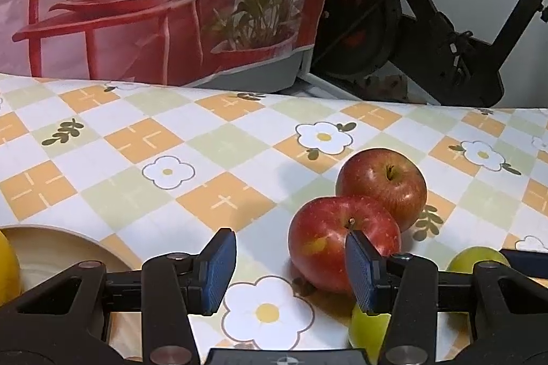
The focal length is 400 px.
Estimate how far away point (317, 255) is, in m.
0.215
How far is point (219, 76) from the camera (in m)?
1.083
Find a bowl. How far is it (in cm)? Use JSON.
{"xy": [47, 251], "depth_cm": 21.2}
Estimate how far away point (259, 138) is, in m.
0.375
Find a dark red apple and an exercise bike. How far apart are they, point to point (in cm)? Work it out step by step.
Dark red apple: pixel (321, 225), depth: about 22.0 cm
Exercise bike: pixel (366, 32), depth: about 131.1 cm
Difference in the image plane: about 49.2 cm
Depth difference = 131.1 - 22.0 = 109.1 cm
Straight-line distance = sqrt(difference in the image plane^2 + depth difference^2) = sqrt(49.2^2 + 109.1^2) = 119.7 cm
